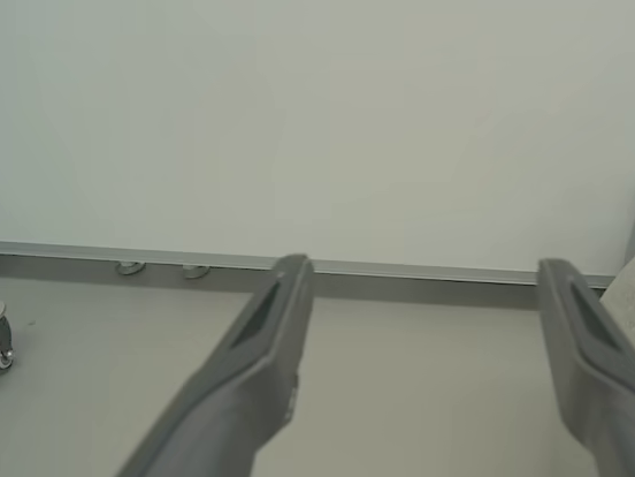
1. distance the spot at pixel <170, 168> and the white wall near <244, 44>
(Unit: m)
around 0.179 m
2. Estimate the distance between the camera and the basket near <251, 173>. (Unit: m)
no basket in view
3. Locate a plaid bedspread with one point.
can't see any plaid bedspread
